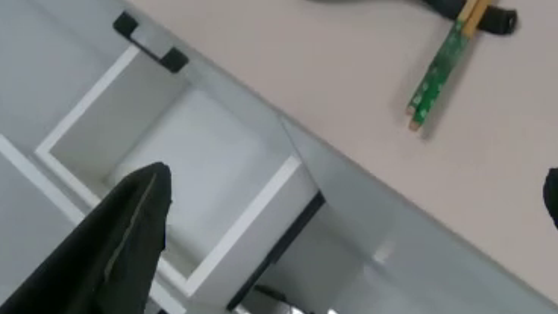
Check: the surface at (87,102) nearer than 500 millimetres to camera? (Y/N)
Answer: N
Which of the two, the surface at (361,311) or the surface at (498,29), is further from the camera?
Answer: surface at (361,311)
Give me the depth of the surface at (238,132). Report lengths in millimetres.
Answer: 835
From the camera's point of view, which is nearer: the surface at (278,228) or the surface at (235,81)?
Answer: surface at (235,81)
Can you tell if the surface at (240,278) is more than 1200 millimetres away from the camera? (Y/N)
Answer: N
